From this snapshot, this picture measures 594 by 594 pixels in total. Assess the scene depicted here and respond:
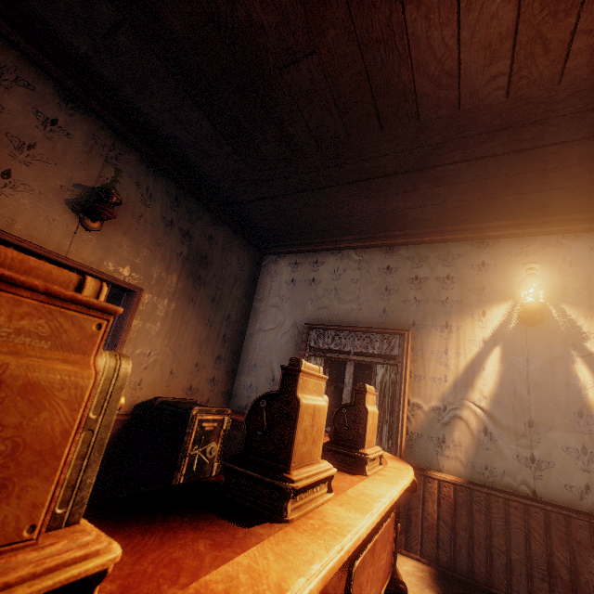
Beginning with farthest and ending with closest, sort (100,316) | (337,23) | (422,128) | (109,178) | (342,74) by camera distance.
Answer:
(109,178), (422,128), (342,74), (337,23), (100,316)

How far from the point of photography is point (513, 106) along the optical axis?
244 cm

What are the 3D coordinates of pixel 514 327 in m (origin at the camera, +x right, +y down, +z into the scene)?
(2.52, 0.35, 3.44)

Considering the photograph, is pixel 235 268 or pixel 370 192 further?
pixel 235 268

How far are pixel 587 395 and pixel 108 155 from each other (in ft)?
18.1

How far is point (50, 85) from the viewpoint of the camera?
273 cm

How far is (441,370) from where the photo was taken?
3629 mm

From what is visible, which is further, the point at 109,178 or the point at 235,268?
the point at 235,268

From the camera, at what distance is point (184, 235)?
404 cm

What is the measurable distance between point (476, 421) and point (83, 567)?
3769 millimetres

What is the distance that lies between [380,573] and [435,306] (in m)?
2.93

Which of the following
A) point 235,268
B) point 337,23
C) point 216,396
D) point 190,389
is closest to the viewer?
point 337,23

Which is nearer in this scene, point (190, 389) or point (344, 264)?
point (190, 389)

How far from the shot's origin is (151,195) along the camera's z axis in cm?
362

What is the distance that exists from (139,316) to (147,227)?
3.51 feet

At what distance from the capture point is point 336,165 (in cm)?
340

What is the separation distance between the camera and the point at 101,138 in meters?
3.11

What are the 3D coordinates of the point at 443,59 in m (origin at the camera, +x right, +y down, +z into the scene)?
(1.09, -1.76, 2.21)

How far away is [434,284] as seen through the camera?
402 cm

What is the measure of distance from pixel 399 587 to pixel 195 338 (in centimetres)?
338

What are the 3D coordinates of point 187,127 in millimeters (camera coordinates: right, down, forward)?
(-1196, -1858, 3258)

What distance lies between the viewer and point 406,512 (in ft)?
10.7

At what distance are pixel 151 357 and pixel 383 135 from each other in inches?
141
